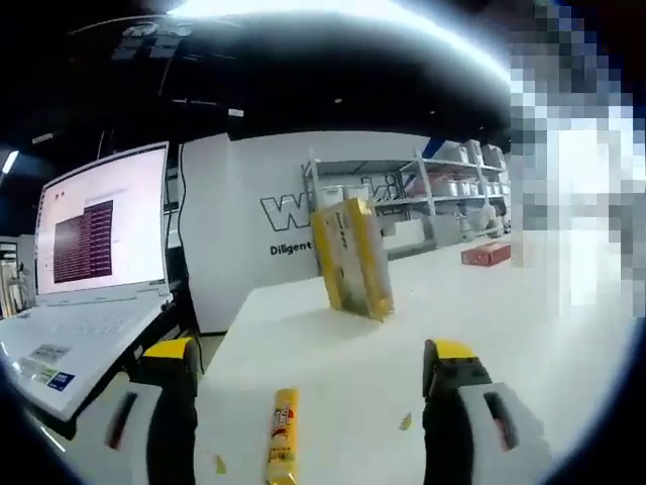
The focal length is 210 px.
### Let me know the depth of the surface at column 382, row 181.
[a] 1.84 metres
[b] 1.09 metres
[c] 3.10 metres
c

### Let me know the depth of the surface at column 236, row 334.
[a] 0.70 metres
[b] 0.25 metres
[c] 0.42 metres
c

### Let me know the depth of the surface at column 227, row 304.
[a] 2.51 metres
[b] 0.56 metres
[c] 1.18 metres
a

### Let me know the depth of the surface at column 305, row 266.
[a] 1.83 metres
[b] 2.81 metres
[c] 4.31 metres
b

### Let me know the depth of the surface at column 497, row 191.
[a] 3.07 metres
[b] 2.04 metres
a

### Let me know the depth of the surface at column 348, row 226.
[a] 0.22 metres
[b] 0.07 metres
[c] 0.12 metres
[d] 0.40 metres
d

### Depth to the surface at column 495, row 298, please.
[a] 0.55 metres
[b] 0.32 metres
b

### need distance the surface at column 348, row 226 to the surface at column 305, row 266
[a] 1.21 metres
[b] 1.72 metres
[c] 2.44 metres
c

